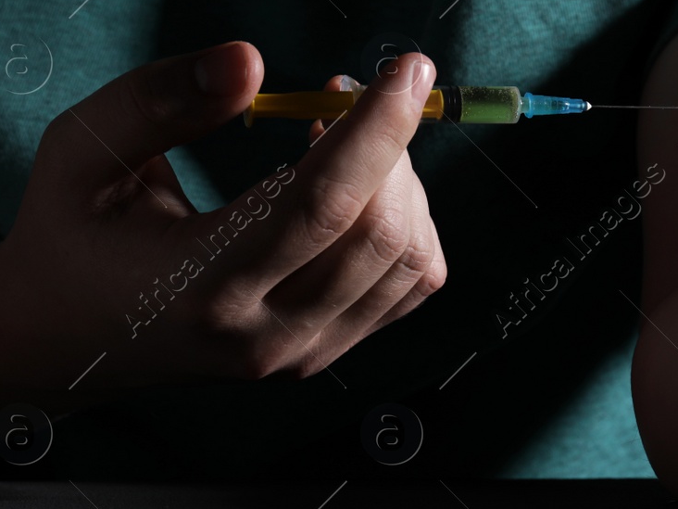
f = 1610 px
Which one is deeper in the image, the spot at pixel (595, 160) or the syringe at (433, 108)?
The spot at pixel (595, 160) is farther.

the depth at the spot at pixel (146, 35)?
Its depth is about 56.9cm.

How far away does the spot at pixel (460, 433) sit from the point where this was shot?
It's roughly 60.1cm from the lens.

